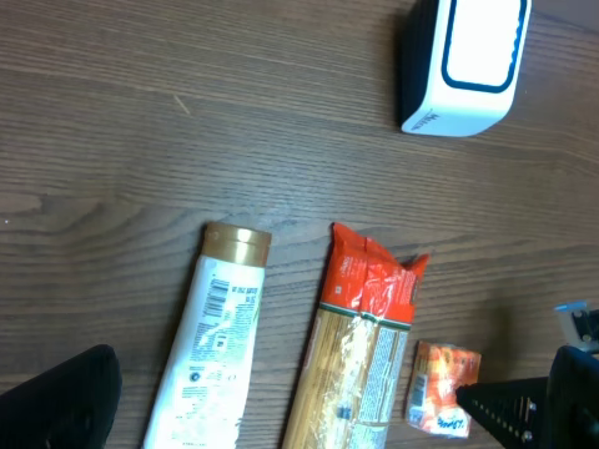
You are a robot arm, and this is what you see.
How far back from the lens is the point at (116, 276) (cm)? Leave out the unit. 30.9
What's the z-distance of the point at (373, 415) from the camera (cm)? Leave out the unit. 32.0
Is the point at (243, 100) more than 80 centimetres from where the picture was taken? No
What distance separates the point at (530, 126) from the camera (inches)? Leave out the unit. 16.7
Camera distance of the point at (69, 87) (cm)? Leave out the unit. 30.9
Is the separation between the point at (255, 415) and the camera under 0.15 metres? No
